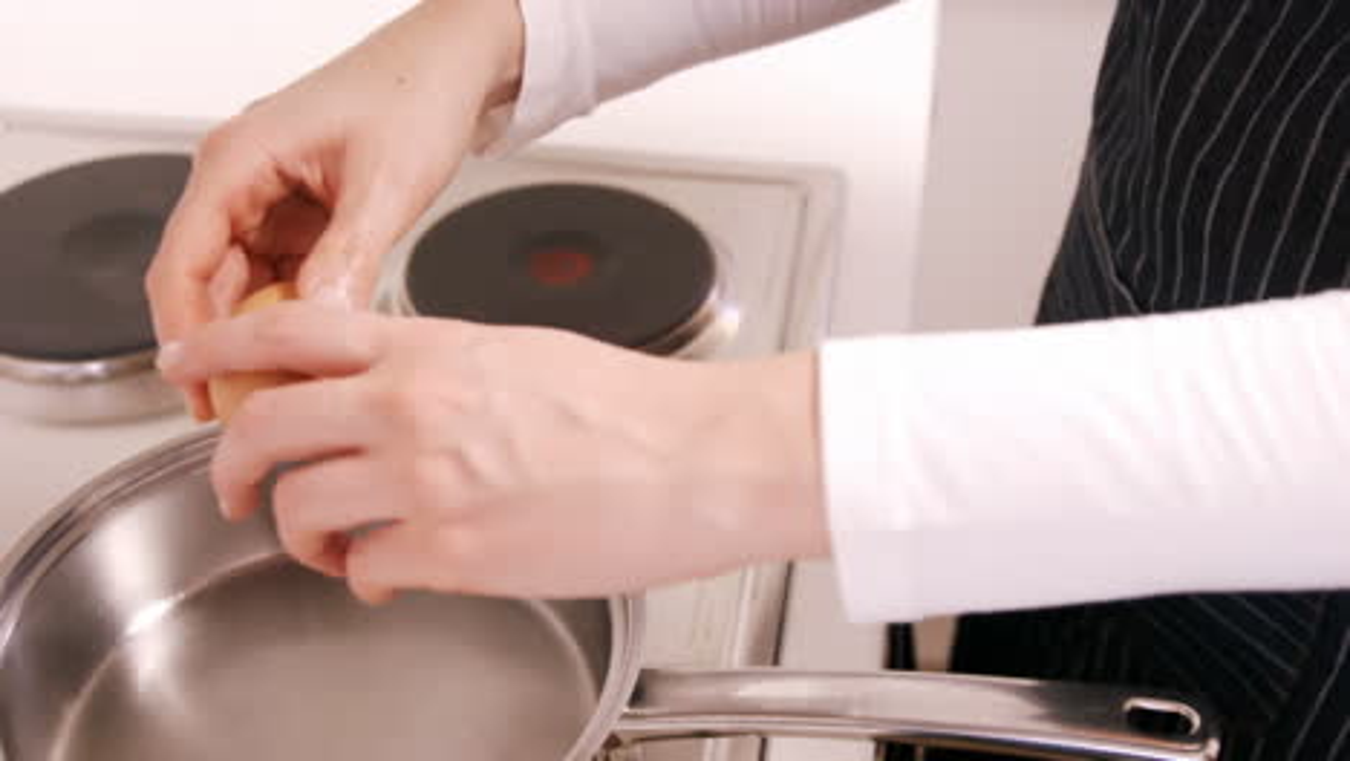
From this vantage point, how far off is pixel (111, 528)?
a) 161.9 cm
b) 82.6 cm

b)

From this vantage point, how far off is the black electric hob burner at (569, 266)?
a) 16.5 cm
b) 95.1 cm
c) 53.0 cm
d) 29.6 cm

b)

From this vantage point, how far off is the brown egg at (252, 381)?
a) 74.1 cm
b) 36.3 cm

a)

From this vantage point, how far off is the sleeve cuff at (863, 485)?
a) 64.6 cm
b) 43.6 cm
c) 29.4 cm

a)

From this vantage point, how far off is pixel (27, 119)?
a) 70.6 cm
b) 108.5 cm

b)

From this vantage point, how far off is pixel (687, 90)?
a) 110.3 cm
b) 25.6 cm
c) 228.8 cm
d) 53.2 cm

a)

